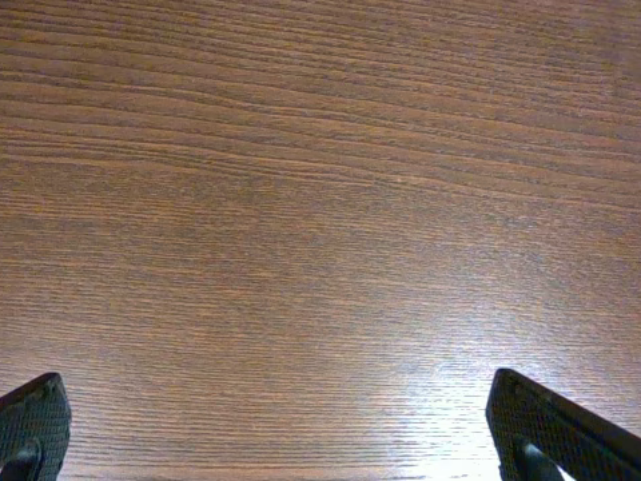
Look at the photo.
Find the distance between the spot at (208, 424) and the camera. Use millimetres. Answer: around 205 mm
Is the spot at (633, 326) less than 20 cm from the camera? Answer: no
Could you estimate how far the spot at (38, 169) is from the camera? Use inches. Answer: around 6.9 in
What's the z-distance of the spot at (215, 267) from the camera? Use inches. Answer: around 7.7 in
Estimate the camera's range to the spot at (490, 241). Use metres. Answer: around 0.216 m
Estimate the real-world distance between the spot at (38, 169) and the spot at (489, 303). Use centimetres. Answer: around 21.7 cm
